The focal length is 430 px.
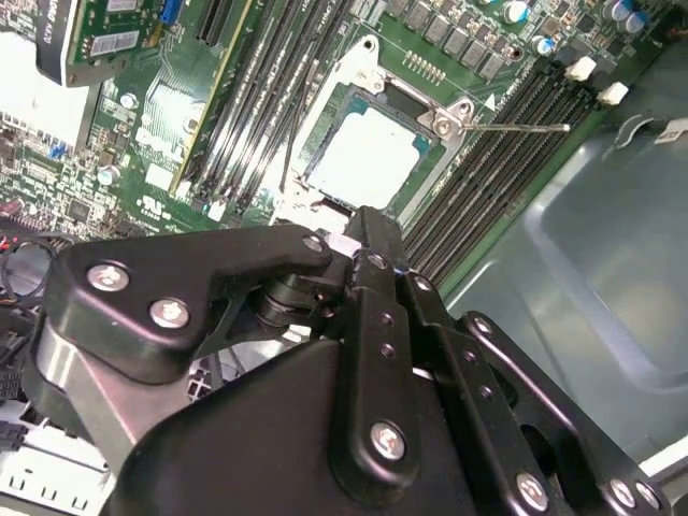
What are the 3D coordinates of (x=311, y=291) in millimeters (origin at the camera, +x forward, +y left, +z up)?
(112, 8, -10)

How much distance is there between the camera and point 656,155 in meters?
0.179

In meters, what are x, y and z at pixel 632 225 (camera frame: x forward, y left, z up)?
(0.173, -0.119, 0.012)

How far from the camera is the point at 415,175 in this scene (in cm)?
23.2

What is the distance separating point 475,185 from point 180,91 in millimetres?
162

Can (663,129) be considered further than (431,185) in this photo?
No

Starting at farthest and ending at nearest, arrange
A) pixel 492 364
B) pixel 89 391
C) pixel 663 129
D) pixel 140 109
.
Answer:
pixel 140 109
pixel 663 129
pixel 492 364
pixel 89 391

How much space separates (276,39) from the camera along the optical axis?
0.200 m

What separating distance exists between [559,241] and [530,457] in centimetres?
15.6

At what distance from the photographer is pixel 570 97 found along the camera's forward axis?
0.204m

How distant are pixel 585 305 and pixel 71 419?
0.179 meters

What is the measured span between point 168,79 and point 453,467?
21.4cm

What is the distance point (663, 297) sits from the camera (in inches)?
5.75

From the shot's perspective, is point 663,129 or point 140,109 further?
point 140,109

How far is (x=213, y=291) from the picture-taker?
0.087 meters

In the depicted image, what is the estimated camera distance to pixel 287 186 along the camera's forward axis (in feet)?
0.772

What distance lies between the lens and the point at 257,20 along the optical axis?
0.188 m

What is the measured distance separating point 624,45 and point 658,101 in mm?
32

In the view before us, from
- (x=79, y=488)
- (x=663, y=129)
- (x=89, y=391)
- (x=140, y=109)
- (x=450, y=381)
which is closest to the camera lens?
(x=89, y=391)

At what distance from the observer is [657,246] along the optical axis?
0.158 metres

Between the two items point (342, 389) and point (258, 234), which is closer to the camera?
point (342, 389)

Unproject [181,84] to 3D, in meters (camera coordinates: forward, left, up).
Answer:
(0.213, 0.081, 0.086)

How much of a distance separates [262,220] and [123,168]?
8.3cm
